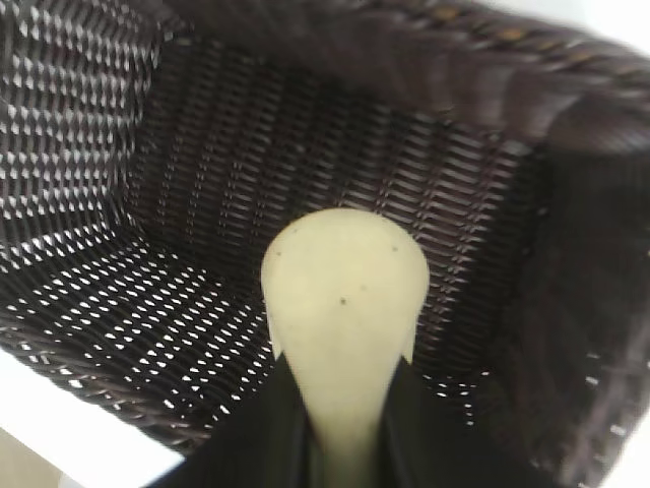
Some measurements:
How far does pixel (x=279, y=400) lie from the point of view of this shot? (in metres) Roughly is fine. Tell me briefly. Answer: Pixel (x=279, y=400) sits 0.09 m from the camera.
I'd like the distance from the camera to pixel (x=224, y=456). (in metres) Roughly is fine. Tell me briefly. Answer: From the viewpoint of this photo, pixel (x=224, y=456) is 0.07 m away.
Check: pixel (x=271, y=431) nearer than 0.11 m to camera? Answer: yes
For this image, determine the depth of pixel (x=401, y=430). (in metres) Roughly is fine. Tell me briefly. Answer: From the viewpoint of this photo, pixel (x=401, y=430) is 0.08 m away.
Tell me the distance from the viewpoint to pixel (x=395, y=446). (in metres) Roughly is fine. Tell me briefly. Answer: Pixel (x=395, y=446) appears at a camera distance of 0.07 m.
